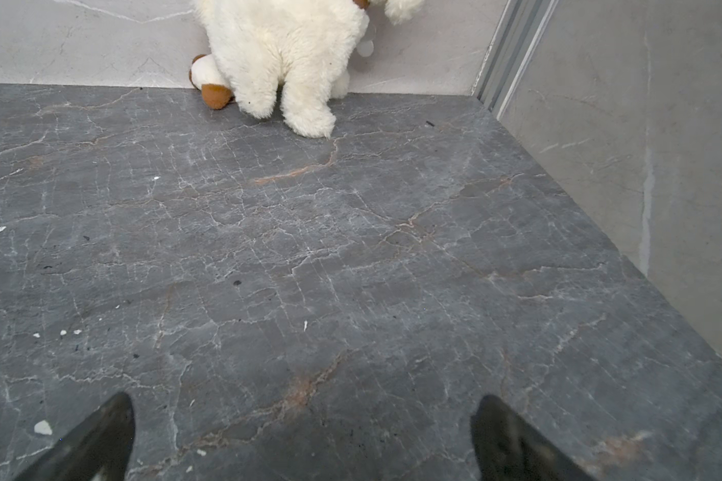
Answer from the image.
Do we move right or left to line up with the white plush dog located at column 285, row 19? left
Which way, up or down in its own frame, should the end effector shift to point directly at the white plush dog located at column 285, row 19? up
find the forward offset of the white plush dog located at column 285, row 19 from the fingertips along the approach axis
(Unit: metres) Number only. 0.266
